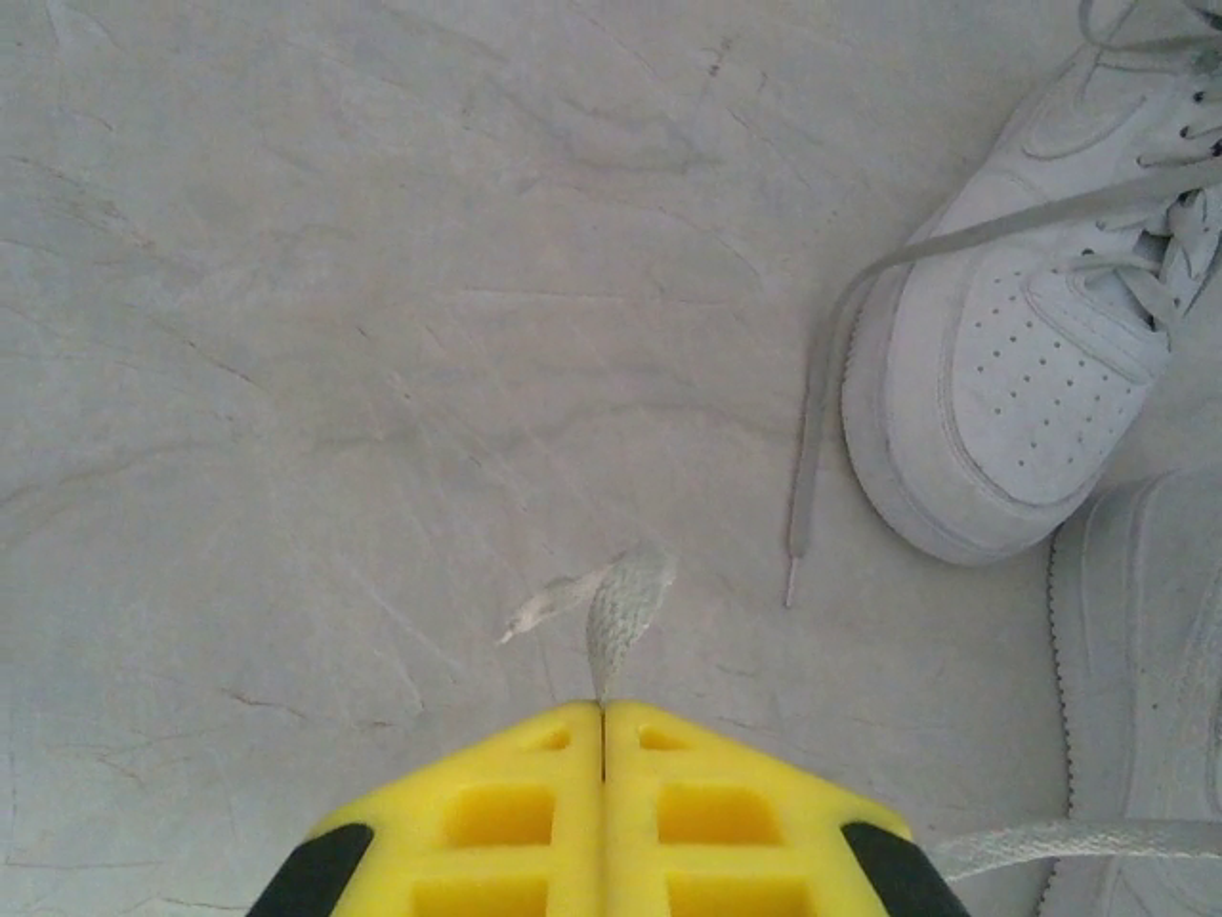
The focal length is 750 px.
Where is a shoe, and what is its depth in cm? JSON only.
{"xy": [1007, 358], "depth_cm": 24.4}
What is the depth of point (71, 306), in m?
0.241
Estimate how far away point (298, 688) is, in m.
0.222
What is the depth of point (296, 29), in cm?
29.1
